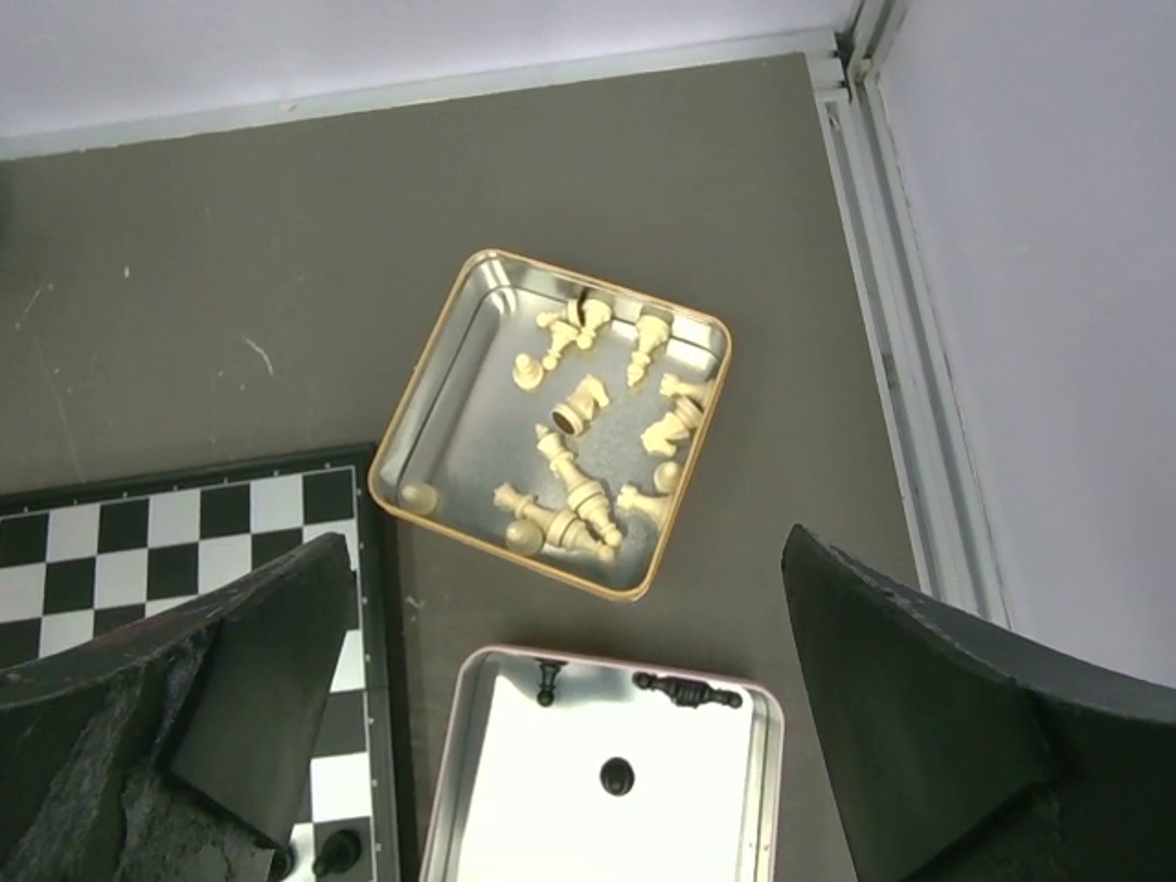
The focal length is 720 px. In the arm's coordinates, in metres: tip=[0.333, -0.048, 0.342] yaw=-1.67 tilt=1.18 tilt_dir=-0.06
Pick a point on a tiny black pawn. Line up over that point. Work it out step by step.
Tiny black pawn: pixel (618, 776)
Spot straight below the gripper: (614, 632)
Error right in the image ≈ 0.002 m
Error up in the image ≈ -0.084 m
Image right, in the arm's axes = (cos(yaw), sin(yaw)) = (cos(-1.67), sin(-1.67)) = (-0.099, -0.995)
Image up, in the arm's axes = (-sin(yaw), cos(yaw)) = (0.995, -0.099)
Move = error right * image right + error up * image up = 0.002 * (-0.099, -0.995) + (-0.084) * (0.995, -0.099) = (-0.084, 0.006) m
Goal = tip + move = (0.333, -0.048) + (-0.084, 0.006) = (0.249, -0.042) m
Distance to move = sqrt((-0.084)^2 + 0.006^2) = 0.084 m
Lined up to begin with (within 0.02 m)? 0.084 >= 0.02, so no
